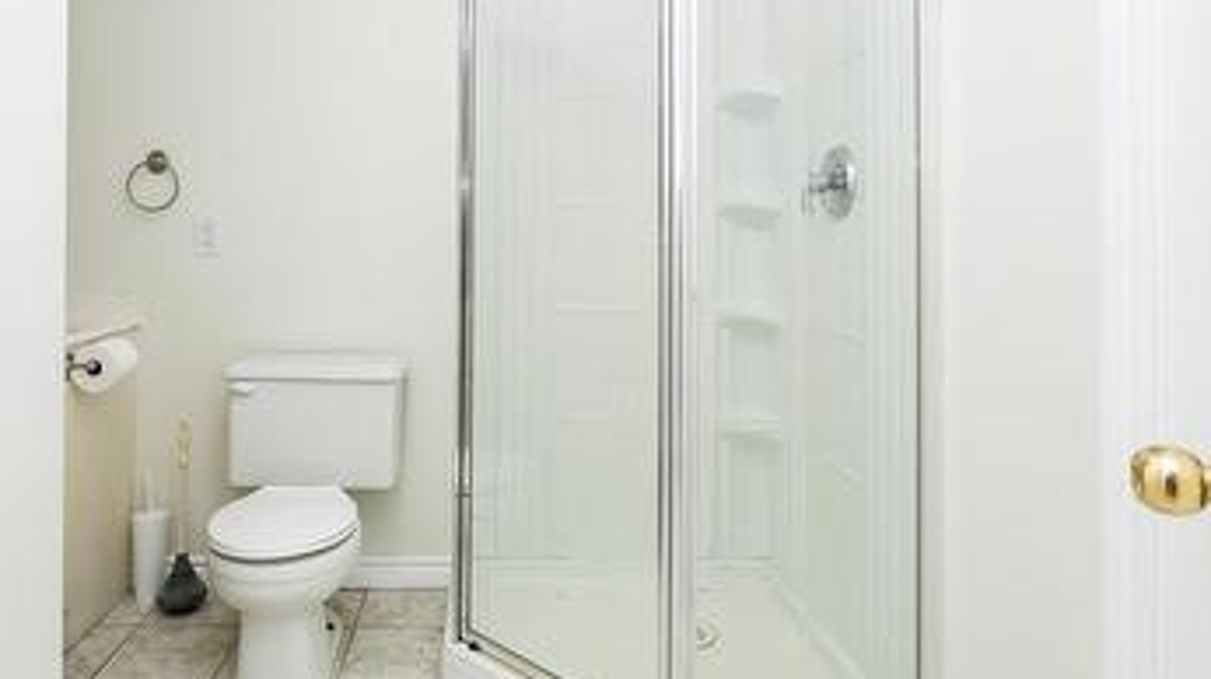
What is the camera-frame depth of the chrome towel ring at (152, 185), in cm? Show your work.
Edge pixels: (152, 149), (152, 214)
Real size across the line of sight: about 20.8 cm
Size in pixels = 214 - 149 = 65 px
Focal length: about 790 px
Depth = focal length * real size / size in pixels = 790 * 20.8 / 65 = 252.8 cm
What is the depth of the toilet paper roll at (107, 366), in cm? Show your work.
Edge pixels: (67, 363), (137, 363)
Real size across the line of sight: about 18.2 cm
Size in pixels = 137 - 67 = 70 px
Depth = focal length * real size / size in pixels = 790 * 18.2 / 70 = 205.4 cm
